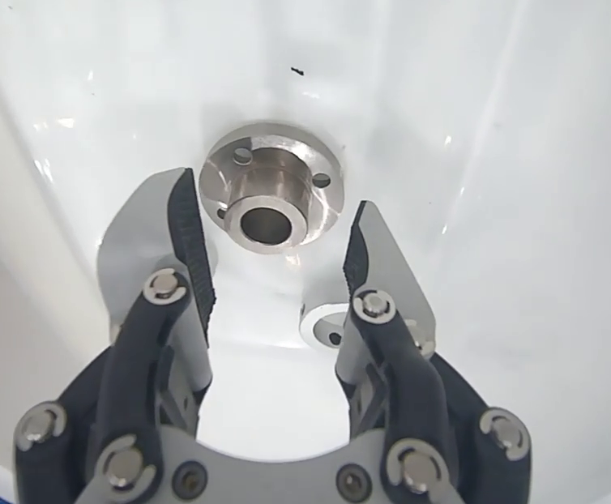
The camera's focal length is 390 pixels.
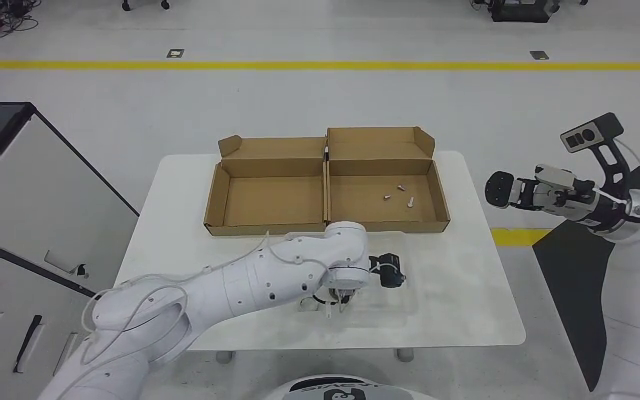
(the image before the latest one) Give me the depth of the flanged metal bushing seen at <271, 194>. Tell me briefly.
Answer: Looks like 12.7 cm.
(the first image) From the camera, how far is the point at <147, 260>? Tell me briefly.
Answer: That's 9.0 cm.
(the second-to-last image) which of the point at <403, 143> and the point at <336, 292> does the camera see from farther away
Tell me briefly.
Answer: The farther one is the point at <336, 292>.
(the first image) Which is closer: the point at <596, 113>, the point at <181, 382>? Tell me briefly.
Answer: It's the point at <181, 382>.
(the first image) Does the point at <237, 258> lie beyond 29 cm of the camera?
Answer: no
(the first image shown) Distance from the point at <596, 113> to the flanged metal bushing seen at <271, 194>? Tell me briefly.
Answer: Somewhere around 11.0 cm.
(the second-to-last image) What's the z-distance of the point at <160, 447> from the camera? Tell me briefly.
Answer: That's 6.4 cm.
